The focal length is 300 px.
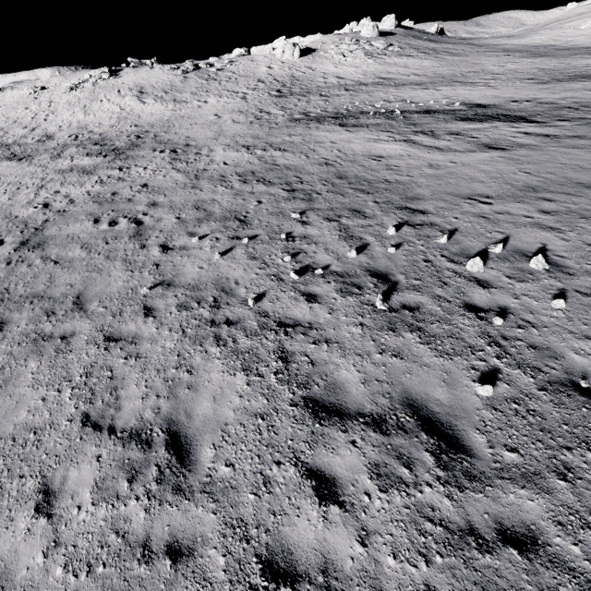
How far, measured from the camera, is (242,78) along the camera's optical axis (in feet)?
136

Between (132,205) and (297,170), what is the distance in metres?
8.09

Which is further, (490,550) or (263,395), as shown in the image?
(263,395)

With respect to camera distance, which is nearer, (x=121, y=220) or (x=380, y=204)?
(x=380, y=204)

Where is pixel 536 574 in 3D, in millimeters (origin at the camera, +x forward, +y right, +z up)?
(3242, 2639, -3065)

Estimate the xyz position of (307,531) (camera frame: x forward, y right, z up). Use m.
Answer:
(3.76, 0.15, -3.00)

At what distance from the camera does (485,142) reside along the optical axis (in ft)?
51.1

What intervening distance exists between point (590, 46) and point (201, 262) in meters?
78.7

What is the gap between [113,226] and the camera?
12086 mm

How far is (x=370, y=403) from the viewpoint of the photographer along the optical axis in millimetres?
5016

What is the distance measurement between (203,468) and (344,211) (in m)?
9.21

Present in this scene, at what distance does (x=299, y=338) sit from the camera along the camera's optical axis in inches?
249

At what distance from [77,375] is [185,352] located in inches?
89.1

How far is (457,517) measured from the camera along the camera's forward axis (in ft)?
12.1

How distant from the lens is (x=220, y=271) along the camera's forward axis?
870cm

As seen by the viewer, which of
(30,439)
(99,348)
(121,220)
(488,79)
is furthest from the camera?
(488,79)

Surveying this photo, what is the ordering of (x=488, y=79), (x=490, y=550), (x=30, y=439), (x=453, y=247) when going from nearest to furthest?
(x=490, y=550) → (x=30, y=439) → (x=453, y=247) → (x=488, y=79)

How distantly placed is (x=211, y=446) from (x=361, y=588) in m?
2.68

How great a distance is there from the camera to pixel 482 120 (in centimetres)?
1920

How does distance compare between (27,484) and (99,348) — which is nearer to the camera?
(27,484)

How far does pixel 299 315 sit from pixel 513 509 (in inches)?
184

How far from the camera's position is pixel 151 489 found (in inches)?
171

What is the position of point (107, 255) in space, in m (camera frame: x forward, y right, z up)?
(10.25, -6.52, 1.39)
